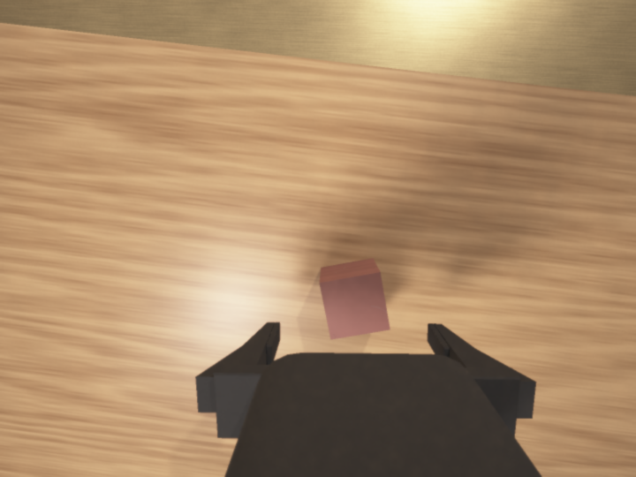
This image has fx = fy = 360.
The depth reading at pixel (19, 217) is 19 cm.
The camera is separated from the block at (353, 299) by 17 cm.
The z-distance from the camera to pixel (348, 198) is 19 cm.
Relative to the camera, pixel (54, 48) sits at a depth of 18 cm.
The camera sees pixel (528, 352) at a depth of 20 cm.
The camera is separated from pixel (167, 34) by 18 cm.
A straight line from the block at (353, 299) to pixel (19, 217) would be 19 cm long.
